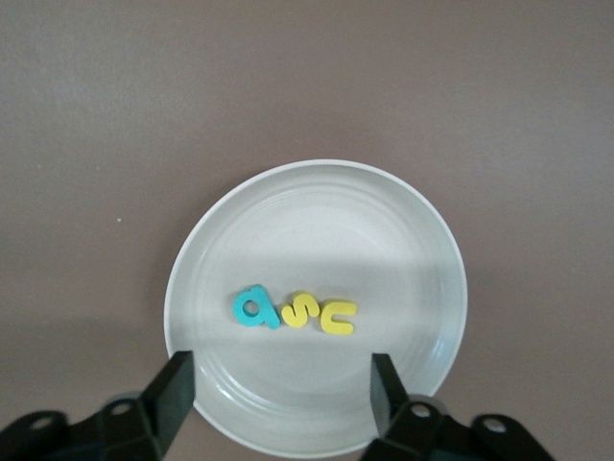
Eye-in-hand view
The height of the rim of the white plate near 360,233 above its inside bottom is 0.8 inches.
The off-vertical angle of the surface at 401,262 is 79 degrees.
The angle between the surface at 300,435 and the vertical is 61 degrees.
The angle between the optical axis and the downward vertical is 12 degrees.
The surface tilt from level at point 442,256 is 42 degrees.
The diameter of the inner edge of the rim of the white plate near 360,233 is 7.5 inches.
